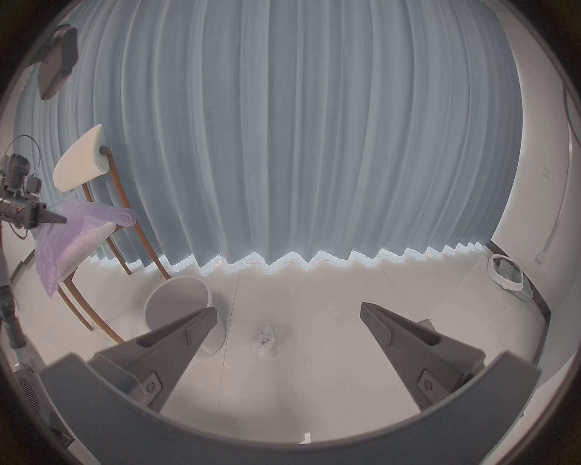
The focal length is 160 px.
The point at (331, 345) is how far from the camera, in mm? 472
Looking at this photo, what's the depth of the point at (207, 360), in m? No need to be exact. 0.42
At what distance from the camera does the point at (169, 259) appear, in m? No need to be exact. 0.74
